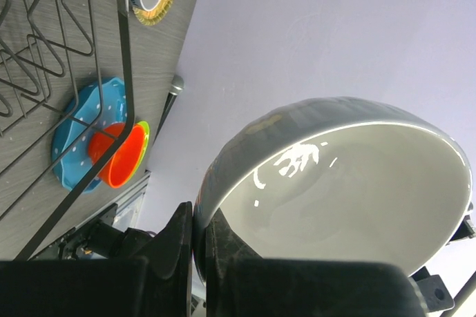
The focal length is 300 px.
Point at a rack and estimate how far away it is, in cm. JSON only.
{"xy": [20, 89], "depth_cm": 28.5}
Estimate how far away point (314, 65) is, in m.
0.720
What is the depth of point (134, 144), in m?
0.529
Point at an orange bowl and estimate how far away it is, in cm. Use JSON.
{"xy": [111, 176], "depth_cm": 49.1}
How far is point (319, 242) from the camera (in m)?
0.170
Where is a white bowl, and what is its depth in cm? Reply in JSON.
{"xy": [337, 182], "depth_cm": 16.4}
